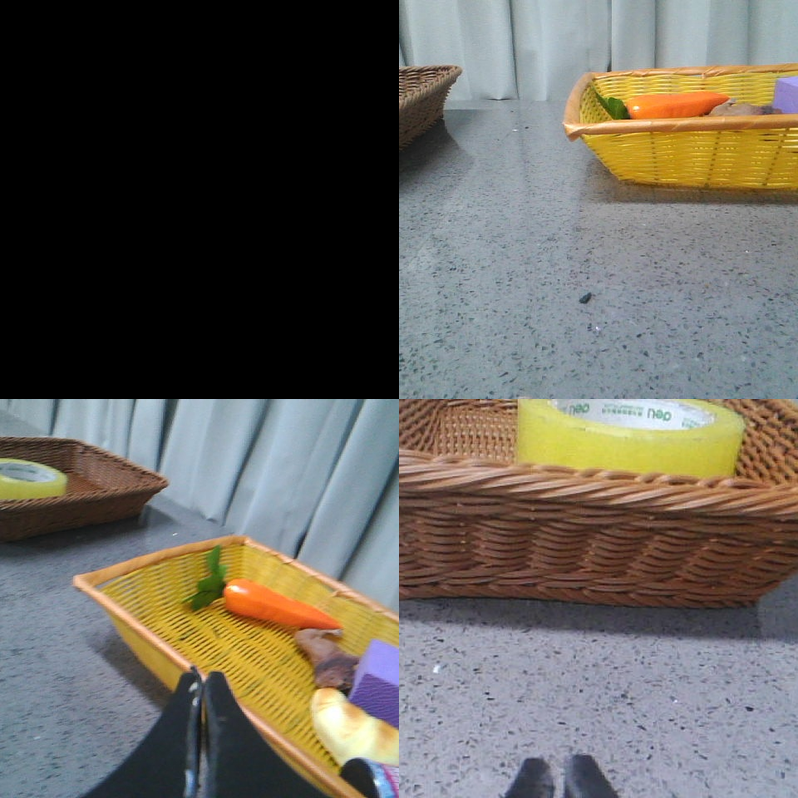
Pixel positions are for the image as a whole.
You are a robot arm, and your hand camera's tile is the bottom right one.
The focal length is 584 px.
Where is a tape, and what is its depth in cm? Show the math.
Position in the image: (628, 432)
Edge pixels: (517, 426), (741, 441)
Size in the image = sqrt((741 - 517)^2 + (441 - 426)^2) = 225 px
Physical size ≈ 10.5 cm
Depth = focal length * physical size / size in the image = 584 * 10.5 / 225 = 27.3 cm
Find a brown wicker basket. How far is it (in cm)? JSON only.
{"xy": [581, 531], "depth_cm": 21.3}
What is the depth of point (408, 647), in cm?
22.2
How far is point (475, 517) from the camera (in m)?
0.20
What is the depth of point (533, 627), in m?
0.24
